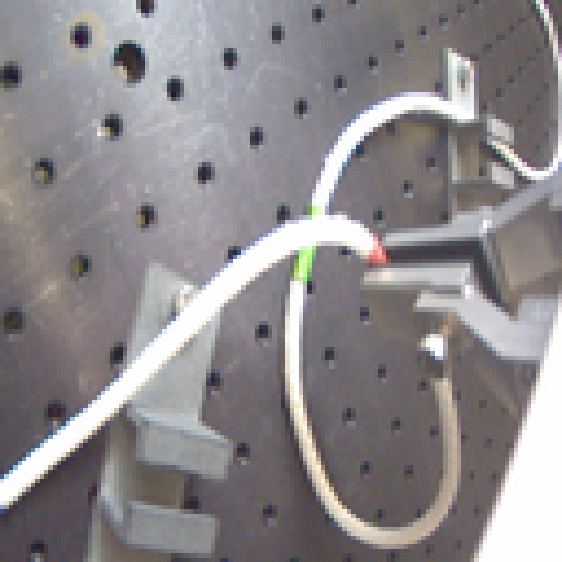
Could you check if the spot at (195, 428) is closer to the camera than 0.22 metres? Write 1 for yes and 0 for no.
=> 1
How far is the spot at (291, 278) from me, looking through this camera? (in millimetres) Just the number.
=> 178
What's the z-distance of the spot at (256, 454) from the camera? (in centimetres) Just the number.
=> 17.1
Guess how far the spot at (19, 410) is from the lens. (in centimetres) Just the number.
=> 12.0
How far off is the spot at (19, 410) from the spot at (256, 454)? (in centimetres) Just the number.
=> 8.7
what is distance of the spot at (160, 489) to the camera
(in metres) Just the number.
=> 0.144
